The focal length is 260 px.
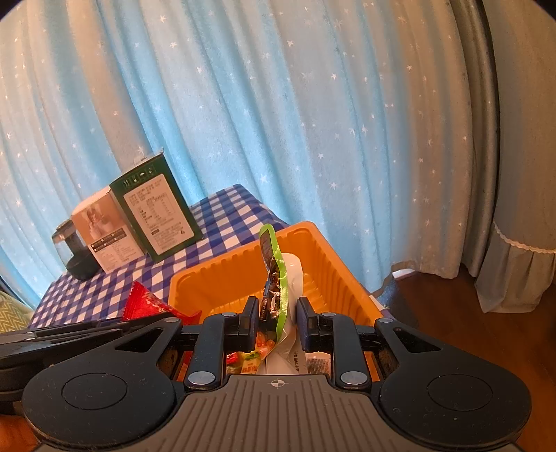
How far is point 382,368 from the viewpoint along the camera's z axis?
0.073 m

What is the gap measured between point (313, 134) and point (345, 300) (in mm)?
649

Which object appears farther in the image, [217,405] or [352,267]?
[352,267]

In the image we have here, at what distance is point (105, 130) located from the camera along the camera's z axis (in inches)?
23.99

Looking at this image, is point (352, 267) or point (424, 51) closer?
point (424, 51)

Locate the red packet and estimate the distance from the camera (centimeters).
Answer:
(149, 304), 18.2 centimeters

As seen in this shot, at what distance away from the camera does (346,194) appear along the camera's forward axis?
2.879 ft

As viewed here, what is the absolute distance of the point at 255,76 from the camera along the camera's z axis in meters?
0.670

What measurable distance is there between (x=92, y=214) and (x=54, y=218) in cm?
56.6

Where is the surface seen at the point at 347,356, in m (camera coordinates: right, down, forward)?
(0.020, 0.033, 0.067)

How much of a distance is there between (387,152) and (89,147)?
1075 millimetres

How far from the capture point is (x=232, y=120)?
0.727m

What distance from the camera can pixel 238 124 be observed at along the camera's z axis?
0.758 meters

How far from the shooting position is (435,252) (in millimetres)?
1099

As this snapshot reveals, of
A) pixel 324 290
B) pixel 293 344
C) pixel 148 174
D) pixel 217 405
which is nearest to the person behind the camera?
pixel 217 405

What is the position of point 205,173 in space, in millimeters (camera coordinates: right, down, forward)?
(-223, -210, 776)

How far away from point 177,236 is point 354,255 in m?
0.722

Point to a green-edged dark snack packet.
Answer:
(275,275)

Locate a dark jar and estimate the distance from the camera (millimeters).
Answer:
(75, 250), 589 millimeters

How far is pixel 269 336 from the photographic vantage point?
0.124 meters
